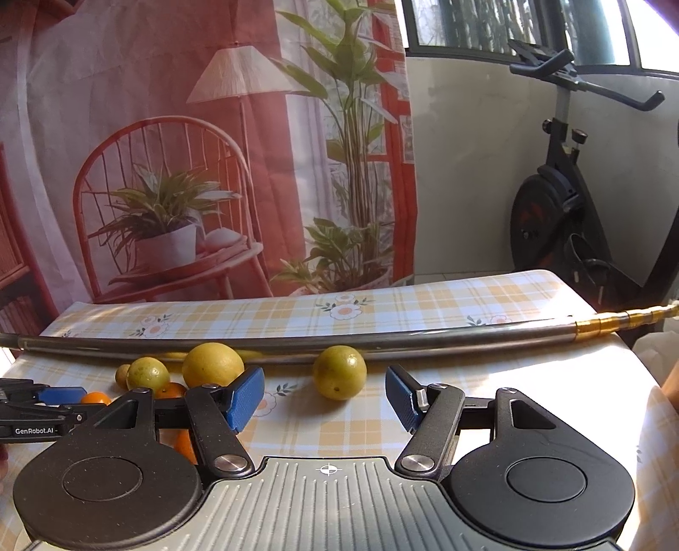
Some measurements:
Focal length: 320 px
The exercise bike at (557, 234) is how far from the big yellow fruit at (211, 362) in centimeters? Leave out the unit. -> 104.2
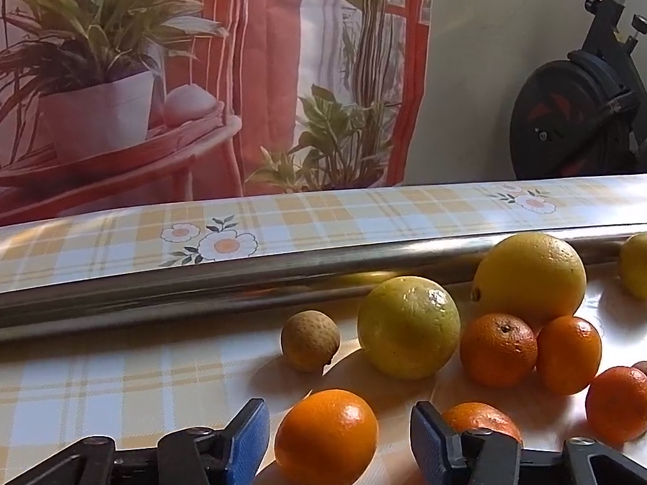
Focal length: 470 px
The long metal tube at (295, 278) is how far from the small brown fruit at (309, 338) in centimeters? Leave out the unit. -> 4.3
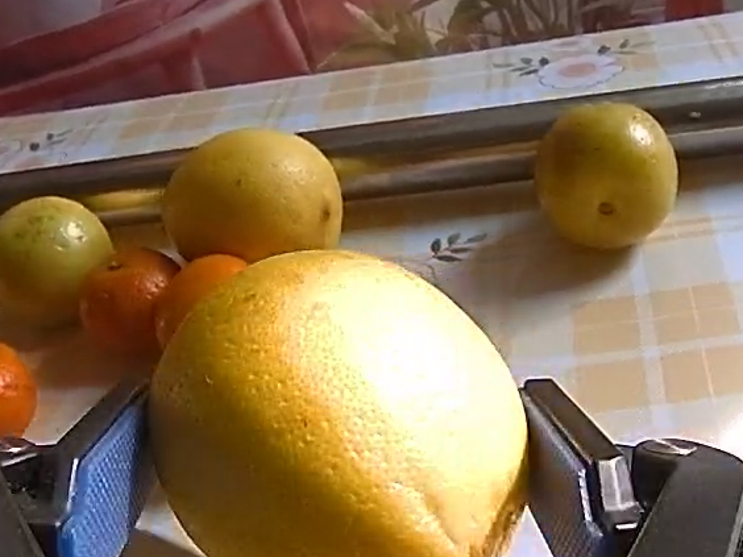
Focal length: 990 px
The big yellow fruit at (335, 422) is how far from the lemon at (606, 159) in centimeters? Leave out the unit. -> 20.3
